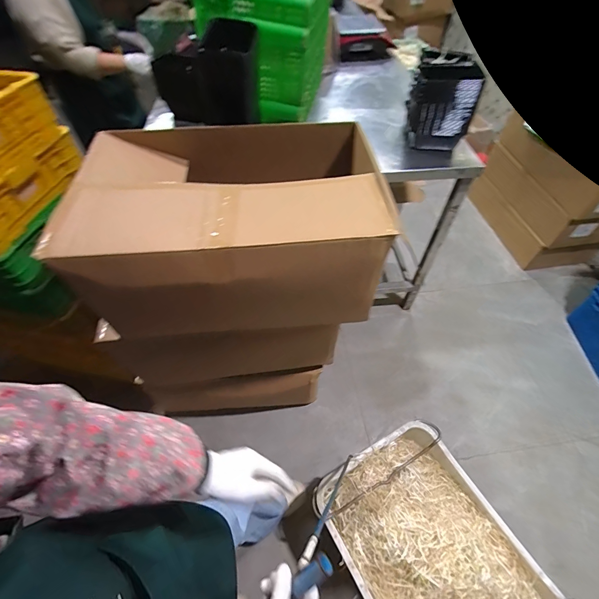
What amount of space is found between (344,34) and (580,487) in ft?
7.04

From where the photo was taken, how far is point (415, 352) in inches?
59.19

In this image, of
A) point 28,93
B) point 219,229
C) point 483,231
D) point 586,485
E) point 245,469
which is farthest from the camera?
point 483,231

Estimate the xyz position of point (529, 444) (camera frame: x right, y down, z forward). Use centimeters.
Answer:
(91.7, 57.7, 125.1)

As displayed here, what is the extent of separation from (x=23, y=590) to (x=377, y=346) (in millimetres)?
1437

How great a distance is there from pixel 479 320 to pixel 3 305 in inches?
77.75

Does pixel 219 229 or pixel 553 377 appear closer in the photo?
pixel 219 229

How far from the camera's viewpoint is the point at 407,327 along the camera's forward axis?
1588mm

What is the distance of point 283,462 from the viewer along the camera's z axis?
1.20 meters

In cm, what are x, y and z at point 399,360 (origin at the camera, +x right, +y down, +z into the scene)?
(47.0, 28.7, 147.9)

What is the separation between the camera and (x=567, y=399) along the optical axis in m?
1.35

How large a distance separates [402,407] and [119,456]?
1233 mm

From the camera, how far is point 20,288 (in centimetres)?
83.4

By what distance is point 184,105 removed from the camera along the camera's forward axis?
3.968 ft

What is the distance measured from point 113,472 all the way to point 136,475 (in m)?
0.03

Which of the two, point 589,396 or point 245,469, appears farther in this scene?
point 589,396

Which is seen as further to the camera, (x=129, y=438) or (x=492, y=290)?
(x=492, y=290)

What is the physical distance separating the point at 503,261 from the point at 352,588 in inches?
69.98

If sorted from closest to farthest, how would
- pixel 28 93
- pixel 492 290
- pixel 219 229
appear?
1. pixel 219 229
2. pixel 28 93
3. pixel 492 290

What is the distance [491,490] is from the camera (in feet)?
3.81

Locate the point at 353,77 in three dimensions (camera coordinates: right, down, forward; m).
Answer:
(0.251, -1.029, 1.456)

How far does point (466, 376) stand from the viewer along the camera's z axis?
1.42 meters

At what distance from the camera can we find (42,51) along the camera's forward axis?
1.30 m
